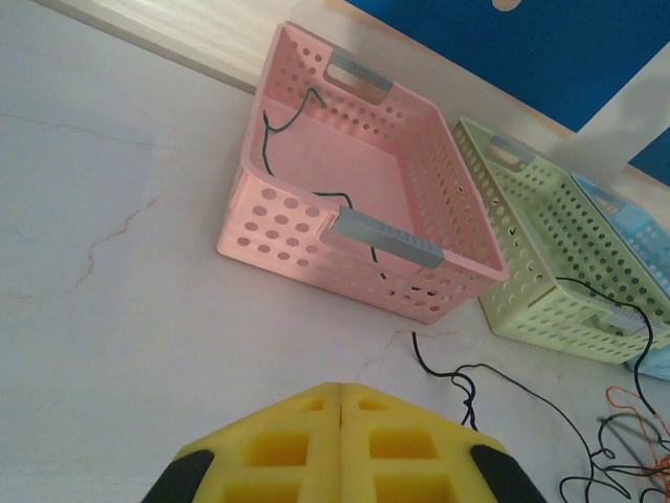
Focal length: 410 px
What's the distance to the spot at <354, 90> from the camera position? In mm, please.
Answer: About 486 mm.
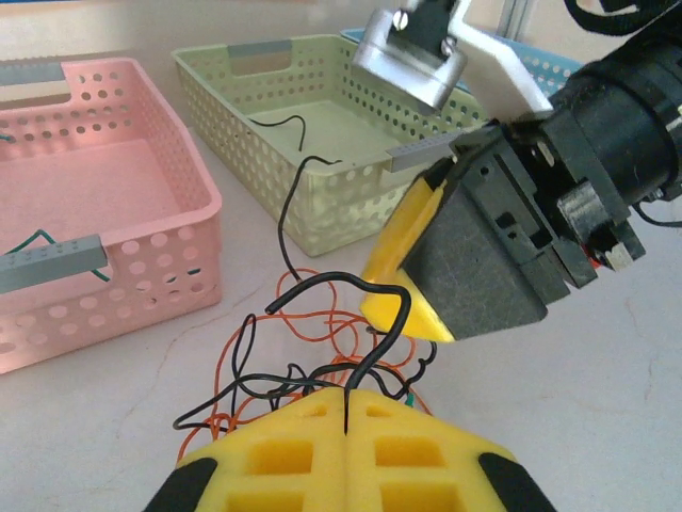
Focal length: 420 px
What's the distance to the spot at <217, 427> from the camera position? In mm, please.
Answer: About 219 mm.
